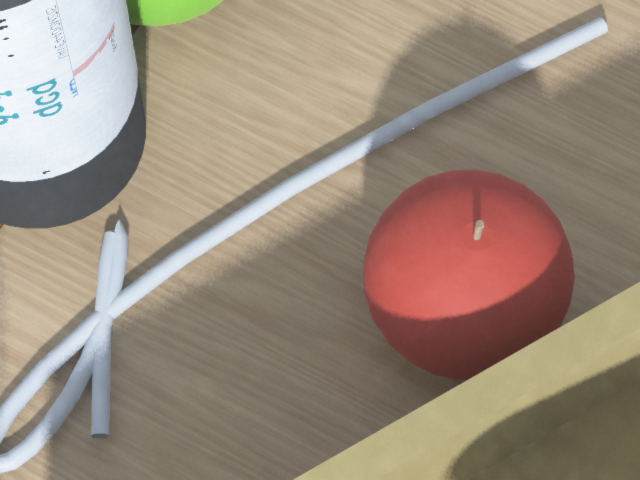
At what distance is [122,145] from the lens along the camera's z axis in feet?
2.06

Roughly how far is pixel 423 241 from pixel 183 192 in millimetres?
111

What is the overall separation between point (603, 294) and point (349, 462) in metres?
0.14

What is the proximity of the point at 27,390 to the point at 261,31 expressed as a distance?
161 millimetres

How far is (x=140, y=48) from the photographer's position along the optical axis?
677mm

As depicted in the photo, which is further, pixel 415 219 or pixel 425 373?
pixel 425 373

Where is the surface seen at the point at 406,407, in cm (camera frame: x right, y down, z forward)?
(2.9, 5.7, 62.4)

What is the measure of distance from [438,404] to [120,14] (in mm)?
156

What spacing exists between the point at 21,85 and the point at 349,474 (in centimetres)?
15.2

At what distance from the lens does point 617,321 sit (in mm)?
557

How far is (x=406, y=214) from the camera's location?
1.938ft

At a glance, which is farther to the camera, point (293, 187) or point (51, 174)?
point (293, 187)

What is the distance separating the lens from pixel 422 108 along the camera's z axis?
66.2cm

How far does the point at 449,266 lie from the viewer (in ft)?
1.89

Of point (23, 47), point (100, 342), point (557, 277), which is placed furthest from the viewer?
point (100, 342)

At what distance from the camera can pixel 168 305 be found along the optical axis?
25.11 inches

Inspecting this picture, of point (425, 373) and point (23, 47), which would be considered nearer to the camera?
point (23, 47)

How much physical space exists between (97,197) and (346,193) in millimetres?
88

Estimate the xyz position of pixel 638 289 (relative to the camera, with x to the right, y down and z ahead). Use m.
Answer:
(0.097, 0.015, 0.562)

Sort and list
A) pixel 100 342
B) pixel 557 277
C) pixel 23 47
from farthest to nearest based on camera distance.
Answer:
pixel 100 342 → pixel 557 277 → pixel 23 47

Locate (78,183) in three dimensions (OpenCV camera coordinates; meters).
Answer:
(-0.082, -0.019, 0.624)

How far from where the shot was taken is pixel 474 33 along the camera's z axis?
26.82 inches

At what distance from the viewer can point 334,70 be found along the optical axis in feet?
2.21
